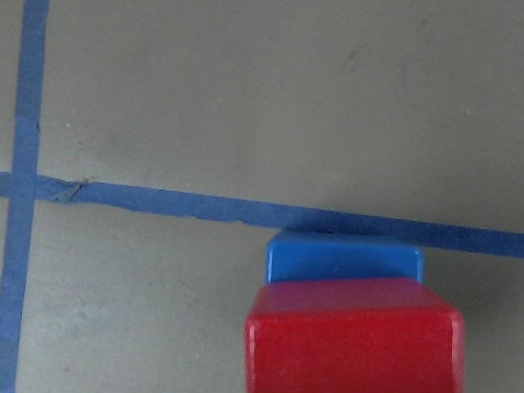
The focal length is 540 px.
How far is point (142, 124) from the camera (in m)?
0.21
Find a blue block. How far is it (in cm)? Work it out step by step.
Position in the image: (300, 257)
Edge pixels: (267, 257), (422, 257)
Apparent size = 422 - 267 = 155 px
Actual size ~ 4.9 cm
Depth = focal length * actual size / apparent size = 540 * 4.9 / 155 = 17.1 cm
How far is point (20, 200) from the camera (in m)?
0.22
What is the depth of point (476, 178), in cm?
21.8
